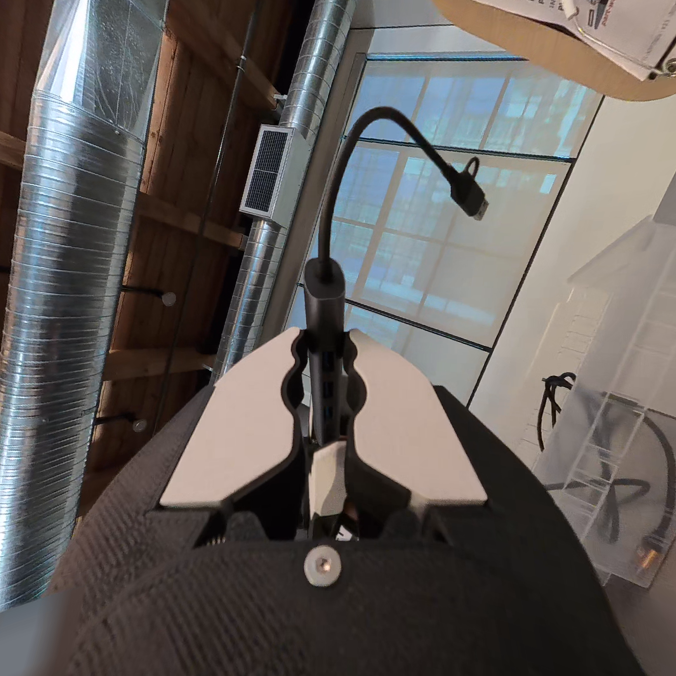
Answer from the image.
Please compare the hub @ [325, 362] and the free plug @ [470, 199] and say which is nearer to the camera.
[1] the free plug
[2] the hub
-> [2]
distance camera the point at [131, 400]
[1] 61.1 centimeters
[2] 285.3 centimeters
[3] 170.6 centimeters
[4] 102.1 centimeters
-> [2]
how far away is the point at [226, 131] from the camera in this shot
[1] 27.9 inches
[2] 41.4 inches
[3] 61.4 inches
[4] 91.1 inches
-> [4]
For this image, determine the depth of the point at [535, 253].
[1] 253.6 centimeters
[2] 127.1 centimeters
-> [1]
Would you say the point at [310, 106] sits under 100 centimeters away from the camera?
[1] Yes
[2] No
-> [2]
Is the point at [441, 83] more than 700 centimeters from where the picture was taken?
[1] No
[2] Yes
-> [1]
